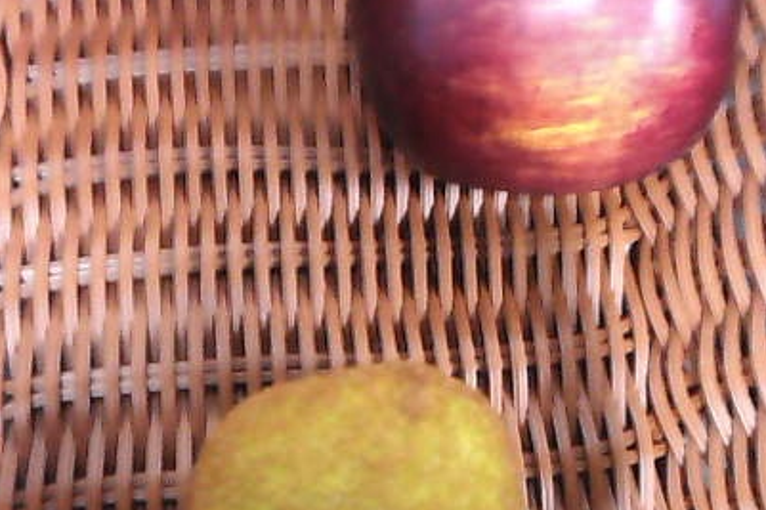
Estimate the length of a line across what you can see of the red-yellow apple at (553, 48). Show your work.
True size ≈ 6.4 cm
Edges: (358, 48), (736, 48)
Size in the image = 736 − 358 = 378 px
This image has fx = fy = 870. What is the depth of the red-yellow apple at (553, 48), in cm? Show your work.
Distance = focal length × true size ÷ size in the image = 870 × 6.4 ÷ 378 = 14.7 cm
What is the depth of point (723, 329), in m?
0.163
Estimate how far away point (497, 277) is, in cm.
17.9
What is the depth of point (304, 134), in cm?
18.2
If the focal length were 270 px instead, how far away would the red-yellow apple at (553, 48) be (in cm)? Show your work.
Distance = focal length × true size ÷ size in the image = 270 × 6.4 ÷ 378 = 4.6 cm
